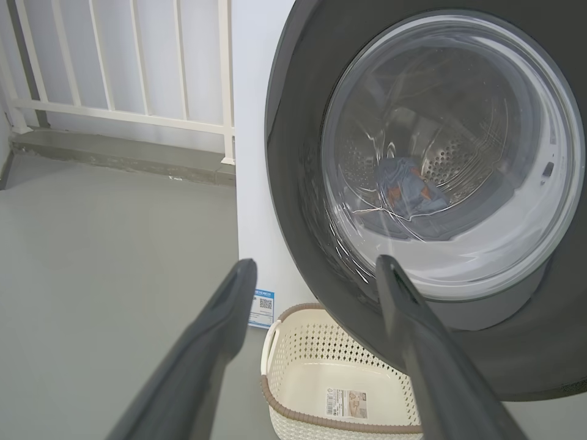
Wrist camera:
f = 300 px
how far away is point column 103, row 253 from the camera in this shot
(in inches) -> 35.2 inches
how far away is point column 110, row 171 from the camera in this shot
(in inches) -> 55.9 inches
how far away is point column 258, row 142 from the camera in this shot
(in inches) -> 18.0 inches
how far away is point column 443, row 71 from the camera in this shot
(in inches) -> 14.7 inches
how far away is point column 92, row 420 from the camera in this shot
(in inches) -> 20.0 inches
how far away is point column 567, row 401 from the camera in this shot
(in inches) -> 20.5 inches
